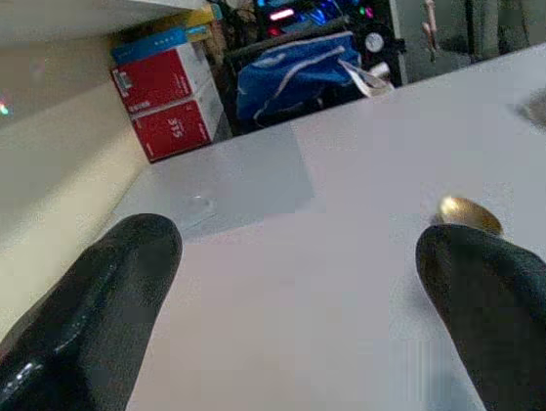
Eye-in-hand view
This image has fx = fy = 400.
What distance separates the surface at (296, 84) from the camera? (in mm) 863 millimetres
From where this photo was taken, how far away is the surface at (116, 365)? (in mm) 68 millimetres
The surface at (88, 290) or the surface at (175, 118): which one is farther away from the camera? the surface at (175, 118)
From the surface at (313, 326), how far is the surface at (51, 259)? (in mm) 365 millimetres
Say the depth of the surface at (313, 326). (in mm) 290 millimetres
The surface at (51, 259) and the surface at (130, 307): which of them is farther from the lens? the surface at (51, 259)
